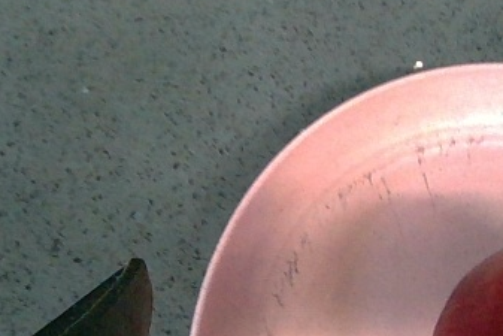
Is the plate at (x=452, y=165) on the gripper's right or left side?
right

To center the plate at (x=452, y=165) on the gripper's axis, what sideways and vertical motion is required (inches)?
1.6 in right, 2.0 in down

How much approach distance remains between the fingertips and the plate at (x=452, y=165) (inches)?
around 4.9 in

